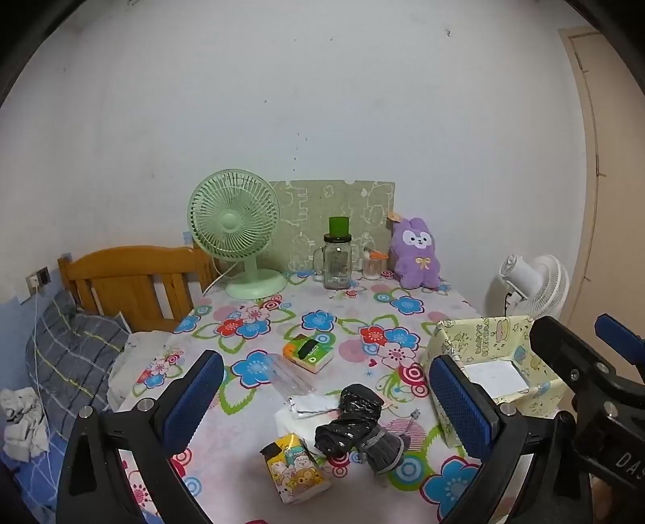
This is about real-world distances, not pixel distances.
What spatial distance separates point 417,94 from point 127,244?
3.738 feet

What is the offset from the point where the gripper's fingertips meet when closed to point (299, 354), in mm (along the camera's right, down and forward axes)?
(-42, 82, 258)

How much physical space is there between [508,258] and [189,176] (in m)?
1.100

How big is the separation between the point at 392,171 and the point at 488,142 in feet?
1.305

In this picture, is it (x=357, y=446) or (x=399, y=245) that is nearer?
(x=357, y=446)

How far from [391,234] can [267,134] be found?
49.0cm

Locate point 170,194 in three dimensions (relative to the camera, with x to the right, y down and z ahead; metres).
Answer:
(-0.508, -0.289, 0.665)

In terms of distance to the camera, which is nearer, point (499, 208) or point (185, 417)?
point (185, 417)

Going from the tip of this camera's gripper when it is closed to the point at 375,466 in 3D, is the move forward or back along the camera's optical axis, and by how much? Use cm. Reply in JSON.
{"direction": "forward", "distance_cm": 8.1}

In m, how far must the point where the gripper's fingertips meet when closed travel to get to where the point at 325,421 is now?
0.188

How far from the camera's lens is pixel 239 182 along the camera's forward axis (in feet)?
1.547

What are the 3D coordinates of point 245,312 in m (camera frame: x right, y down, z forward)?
(-0.187, 0.071, 0.557)

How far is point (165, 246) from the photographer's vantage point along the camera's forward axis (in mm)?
732

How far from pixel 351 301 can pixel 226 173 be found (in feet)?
1.349

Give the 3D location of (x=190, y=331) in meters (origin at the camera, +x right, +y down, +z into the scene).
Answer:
(-0.292, 0.107, 0.473)

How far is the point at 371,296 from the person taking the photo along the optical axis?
0.624 metres

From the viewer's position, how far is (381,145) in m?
0.645

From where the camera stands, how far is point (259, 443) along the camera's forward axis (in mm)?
253

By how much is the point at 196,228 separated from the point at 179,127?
1.366ft

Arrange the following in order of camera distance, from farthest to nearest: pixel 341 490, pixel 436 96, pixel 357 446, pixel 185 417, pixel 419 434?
pixel 436 96 → pixel 419 434 → pixel 357 446 → pixel 341 490 → pixel 185 417

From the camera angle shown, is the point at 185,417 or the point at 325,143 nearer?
the point at 185,417

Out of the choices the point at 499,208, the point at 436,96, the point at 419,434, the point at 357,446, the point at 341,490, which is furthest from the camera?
the point at 499,208

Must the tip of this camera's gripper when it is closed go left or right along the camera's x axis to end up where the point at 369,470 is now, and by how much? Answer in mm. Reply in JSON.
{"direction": "right", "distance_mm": 50}

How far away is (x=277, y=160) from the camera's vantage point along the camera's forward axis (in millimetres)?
656

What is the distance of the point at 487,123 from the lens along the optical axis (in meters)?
0.592

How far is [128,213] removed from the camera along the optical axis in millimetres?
672

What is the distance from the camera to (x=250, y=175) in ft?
1.556
